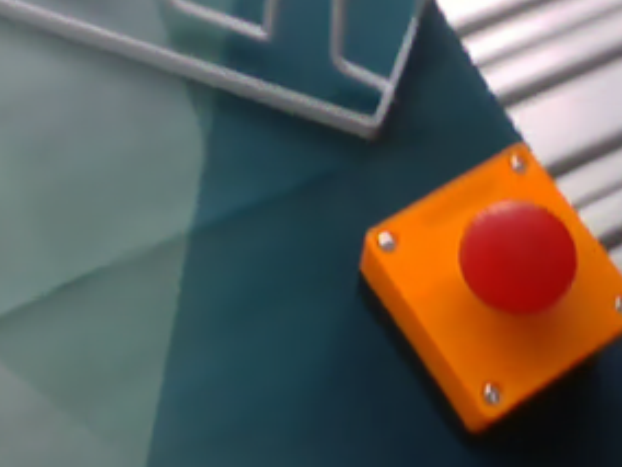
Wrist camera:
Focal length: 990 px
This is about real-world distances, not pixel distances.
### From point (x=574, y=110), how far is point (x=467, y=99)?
0.050 m

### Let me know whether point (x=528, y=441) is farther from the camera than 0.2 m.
Yes

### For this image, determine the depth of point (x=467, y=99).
0.434 m

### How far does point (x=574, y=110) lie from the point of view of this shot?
0.435 m

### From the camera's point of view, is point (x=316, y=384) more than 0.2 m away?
Yes

